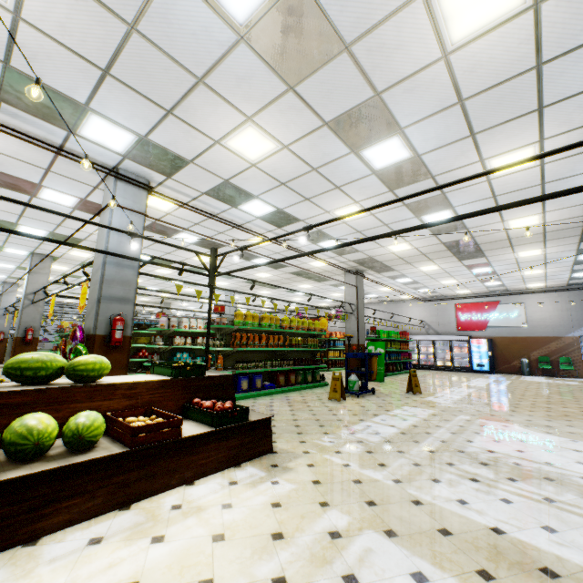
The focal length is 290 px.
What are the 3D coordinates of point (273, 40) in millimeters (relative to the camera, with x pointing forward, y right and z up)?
(3480, -212, 2996)

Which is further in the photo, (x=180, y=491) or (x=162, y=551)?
(x=180, y=491)

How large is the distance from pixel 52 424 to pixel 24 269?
17197 mm

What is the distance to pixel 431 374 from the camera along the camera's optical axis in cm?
1608

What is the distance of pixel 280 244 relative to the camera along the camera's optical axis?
9.80 metres

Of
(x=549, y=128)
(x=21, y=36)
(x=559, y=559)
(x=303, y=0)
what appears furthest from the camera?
(x=549, y=128)

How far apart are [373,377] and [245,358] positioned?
165 inches

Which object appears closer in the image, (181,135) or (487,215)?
(181,135)

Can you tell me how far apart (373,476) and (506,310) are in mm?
19133

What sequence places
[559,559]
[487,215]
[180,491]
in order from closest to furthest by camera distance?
[559,559] < [180,491] < [487,215]

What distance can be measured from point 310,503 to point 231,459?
3.86ft

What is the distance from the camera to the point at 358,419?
19.2ft

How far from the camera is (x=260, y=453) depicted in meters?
3.81

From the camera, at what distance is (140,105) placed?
14.6 feet

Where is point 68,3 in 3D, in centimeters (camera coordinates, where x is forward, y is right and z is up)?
(314, -240, 310)

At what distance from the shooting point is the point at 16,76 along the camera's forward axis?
4027 millimetres

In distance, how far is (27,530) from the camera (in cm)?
211

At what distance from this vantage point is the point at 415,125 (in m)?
4.76

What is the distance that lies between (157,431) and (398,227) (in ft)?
26.8

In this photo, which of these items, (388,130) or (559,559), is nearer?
(559,559)

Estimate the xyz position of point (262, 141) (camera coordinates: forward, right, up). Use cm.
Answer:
(521, -51, 268)

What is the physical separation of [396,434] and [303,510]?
2.91 meters

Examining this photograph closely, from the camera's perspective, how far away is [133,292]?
6.02 metres
